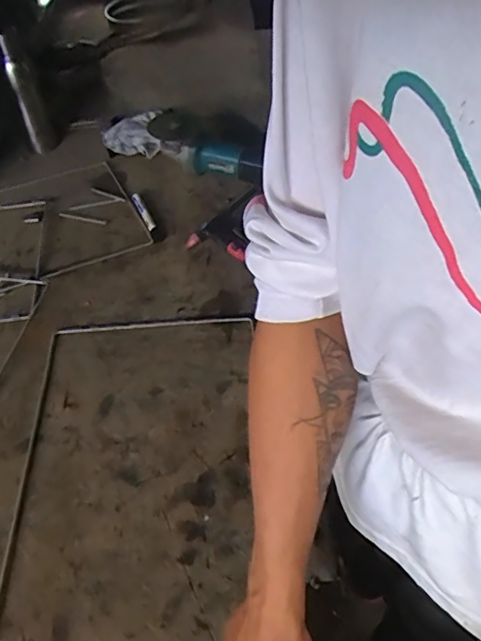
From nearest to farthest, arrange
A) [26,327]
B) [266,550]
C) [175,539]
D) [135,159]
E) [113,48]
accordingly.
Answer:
[266,550] < [175,539] < [26,327] < [135,159] < [113,48]

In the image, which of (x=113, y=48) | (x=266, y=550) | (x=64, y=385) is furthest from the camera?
(x=113, y=48)

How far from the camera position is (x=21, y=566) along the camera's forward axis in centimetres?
55.3

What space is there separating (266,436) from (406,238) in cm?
18.5

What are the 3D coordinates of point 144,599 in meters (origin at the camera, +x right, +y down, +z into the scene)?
(-0.099, 0.287, 0.533)

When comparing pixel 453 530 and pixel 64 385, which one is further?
pixel 64 385

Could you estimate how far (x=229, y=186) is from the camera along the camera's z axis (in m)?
1.008

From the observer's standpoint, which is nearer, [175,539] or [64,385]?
[175,539]

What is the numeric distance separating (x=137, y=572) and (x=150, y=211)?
635 mm

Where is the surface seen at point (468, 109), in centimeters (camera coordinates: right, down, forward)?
(8.5, -7.9, 20.1)

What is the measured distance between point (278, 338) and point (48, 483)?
415 mm

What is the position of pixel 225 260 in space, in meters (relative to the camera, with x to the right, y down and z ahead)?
(-0.026, -0.099, 0.872)

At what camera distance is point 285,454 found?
366 mm

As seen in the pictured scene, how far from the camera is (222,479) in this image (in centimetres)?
62.1

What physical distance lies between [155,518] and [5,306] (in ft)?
1.449

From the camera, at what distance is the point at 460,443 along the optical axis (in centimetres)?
30.5

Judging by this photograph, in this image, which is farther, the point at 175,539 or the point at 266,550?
the point at 175,539

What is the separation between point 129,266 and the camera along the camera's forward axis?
0.880 metres

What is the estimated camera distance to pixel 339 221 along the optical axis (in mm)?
283

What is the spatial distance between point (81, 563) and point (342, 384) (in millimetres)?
380

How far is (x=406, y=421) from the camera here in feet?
1.127

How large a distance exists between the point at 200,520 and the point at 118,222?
1.933 feet

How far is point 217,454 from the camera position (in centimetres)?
64.3
